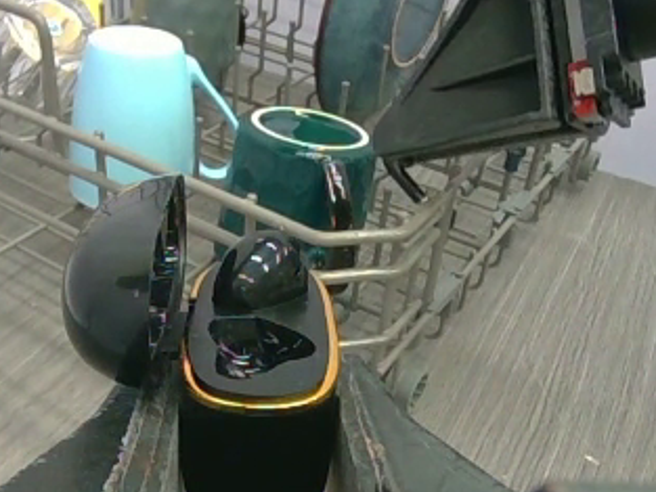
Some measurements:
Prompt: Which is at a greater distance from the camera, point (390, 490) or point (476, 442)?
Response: point (476, 442)

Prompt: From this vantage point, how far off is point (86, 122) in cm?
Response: 50.6

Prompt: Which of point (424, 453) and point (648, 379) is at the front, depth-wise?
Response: point (424, 453)

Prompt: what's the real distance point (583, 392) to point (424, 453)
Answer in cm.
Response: 43.1

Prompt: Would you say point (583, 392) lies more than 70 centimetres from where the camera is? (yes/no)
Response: No.

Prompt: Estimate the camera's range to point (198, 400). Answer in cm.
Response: 11.0

